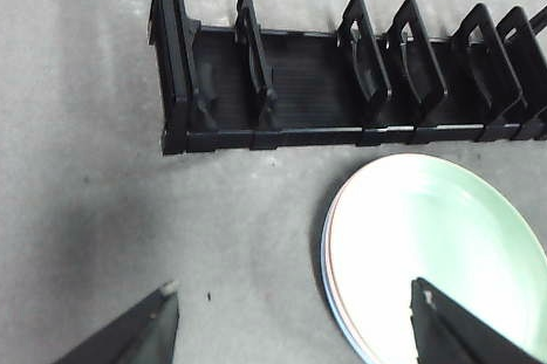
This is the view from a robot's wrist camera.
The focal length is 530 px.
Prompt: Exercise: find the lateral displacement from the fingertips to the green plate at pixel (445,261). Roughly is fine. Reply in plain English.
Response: 128 mm right or so.

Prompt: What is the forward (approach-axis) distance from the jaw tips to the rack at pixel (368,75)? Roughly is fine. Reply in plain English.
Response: Approximately 364 mm.

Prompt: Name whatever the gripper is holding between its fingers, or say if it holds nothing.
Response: Nothing

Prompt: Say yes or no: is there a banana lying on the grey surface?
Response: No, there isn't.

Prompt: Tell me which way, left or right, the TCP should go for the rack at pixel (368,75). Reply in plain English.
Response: Right, no doubt.

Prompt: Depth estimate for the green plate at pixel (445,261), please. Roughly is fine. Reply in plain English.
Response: 458 mm, roughly.

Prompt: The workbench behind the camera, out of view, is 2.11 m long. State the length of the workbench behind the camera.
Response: 2.11 m

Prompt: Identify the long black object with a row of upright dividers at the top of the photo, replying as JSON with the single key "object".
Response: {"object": "rack"}

